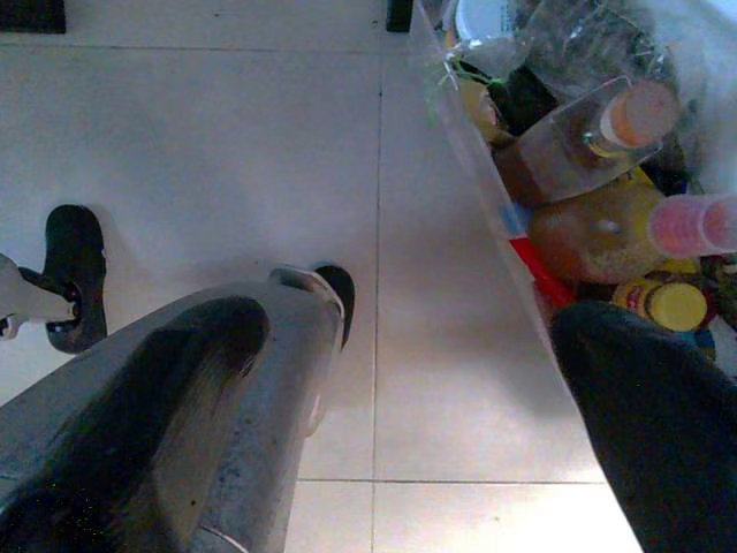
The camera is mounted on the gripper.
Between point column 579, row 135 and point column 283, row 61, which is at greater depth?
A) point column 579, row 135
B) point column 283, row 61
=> B) point column 283, row 61
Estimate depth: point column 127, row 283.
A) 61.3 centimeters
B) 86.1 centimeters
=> A) 61.3 centimeters
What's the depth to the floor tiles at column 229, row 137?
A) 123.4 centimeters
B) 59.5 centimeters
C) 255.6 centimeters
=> B) 59.5 centimeters
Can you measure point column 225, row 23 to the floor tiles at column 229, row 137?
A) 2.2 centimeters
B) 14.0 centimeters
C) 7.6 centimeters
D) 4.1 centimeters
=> B) 14.0 centimeters
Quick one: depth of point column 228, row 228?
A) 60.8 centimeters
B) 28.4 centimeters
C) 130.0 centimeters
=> A) 60.8 centimeters
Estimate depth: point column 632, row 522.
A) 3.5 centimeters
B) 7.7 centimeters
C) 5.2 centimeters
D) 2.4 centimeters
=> B) 7.7 centimeters
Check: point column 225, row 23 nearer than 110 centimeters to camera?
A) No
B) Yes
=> B) Yes
